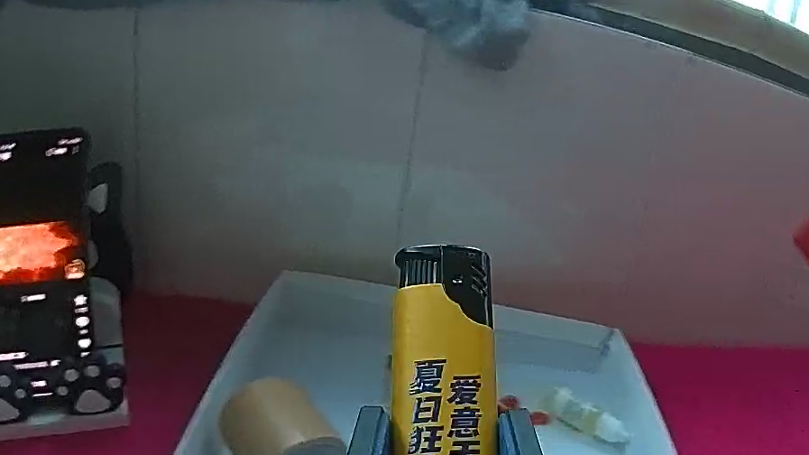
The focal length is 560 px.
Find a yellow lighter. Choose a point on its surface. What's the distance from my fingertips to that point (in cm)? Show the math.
Where the fingertips would meet: pixel (439, 441), depth ~ 13.1 cm
Yellow lighter: pixel (444, 416), depth ~ 11.7 cm
Ahead = object depth - fingertip depth = 11.7 - 13.1 = -1.4 cm
Right of the fingertips ~ 0.1 cm
Down from the fingertips ~ -0.9 cm
Straight-line distance = sqrt(ahead**2 + right**2 + down**2) = sqrt((-1.4)**2 + 0.1**2 + (-0.9)**2) = 1.7 cm
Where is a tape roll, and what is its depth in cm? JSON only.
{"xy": [277, 439], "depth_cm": 23.4}
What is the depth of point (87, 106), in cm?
31.0
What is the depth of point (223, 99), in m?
0.326
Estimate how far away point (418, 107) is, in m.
0.348
